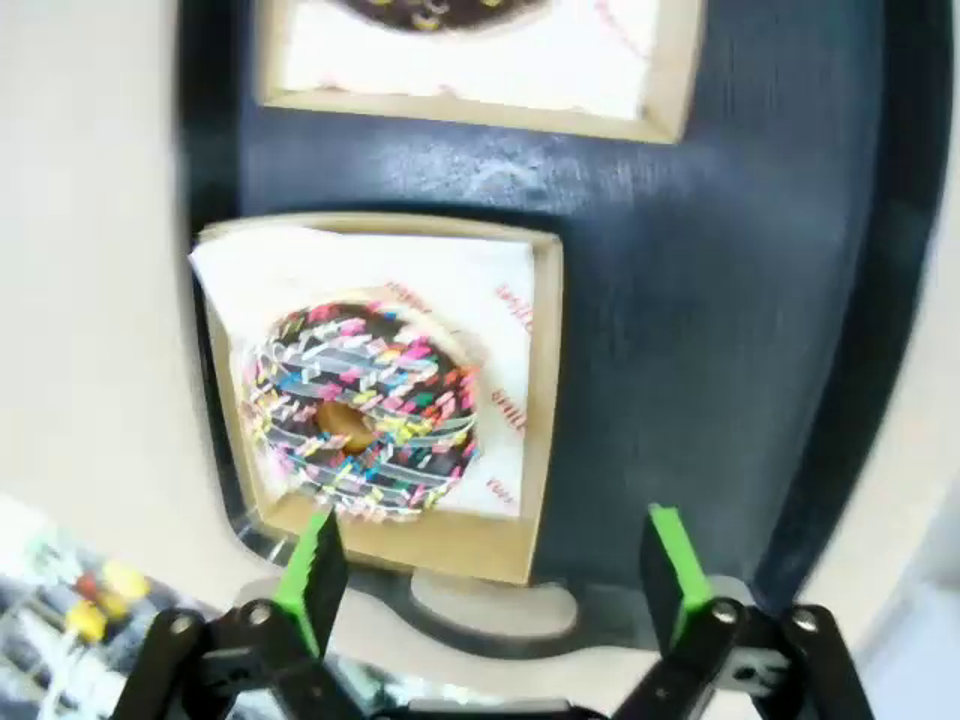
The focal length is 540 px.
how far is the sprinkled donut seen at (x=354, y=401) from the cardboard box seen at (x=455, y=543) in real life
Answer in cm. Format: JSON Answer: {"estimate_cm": 8.0}
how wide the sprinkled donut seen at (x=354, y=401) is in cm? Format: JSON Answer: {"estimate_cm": 8.7}
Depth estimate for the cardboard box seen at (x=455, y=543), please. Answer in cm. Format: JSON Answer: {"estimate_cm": 22.6}
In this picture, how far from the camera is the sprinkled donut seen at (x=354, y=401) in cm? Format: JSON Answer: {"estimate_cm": 19.1}
